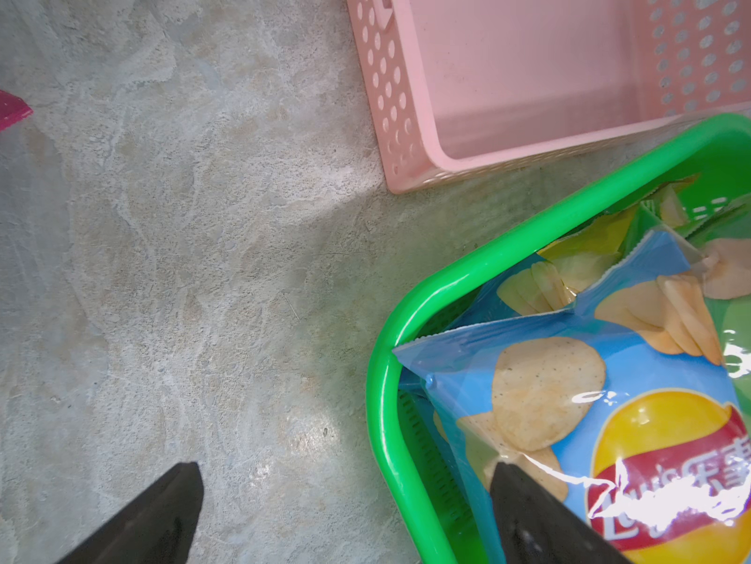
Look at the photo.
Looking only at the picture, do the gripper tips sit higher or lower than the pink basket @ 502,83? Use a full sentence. The gripper tips are lower in the picture.
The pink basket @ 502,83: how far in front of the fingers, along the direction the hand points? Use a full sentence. Counting only the direction the gripper points, the pink basket @ 502,83 is ahead of the jaw tips by 26 cm.
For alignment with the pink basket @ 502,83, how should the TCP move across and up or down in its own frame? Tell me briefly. Go 13 cm to the right and 12 cm up.
